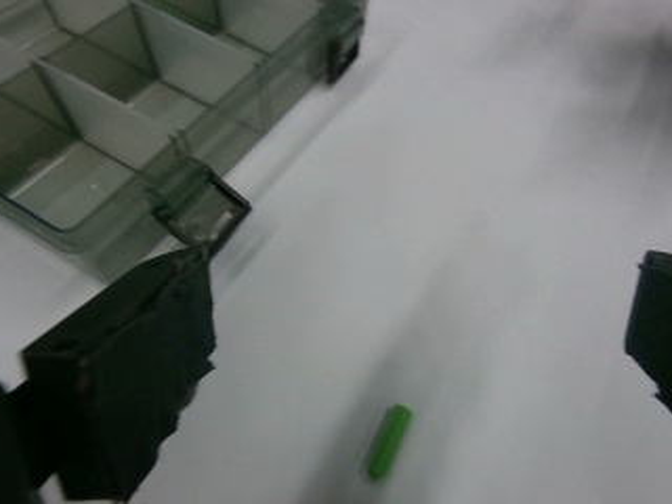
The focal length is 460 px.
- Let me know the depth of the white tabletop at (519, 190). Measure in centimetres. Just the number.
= 21.9
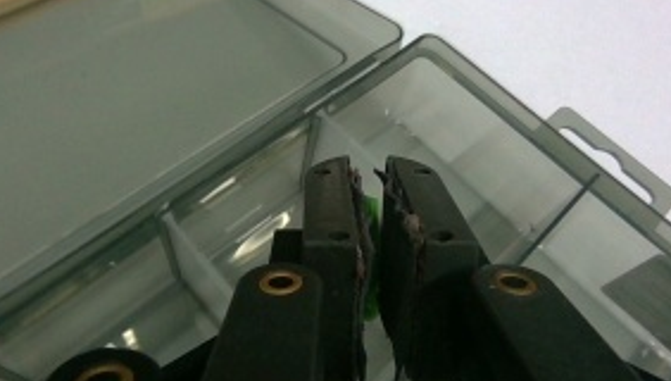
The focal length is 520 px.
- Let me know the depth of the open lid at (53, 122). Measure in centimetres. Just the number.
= 16.5
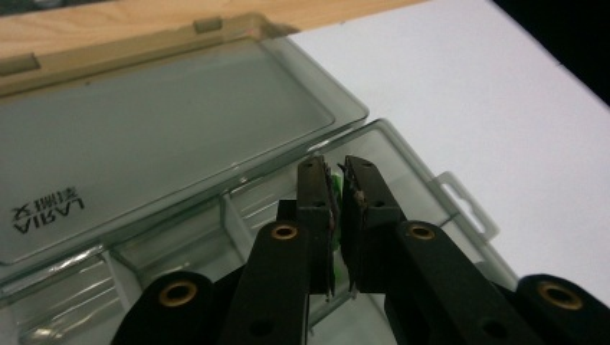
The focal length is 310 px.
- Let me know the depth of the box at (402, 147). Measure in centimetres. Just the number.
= 17.3
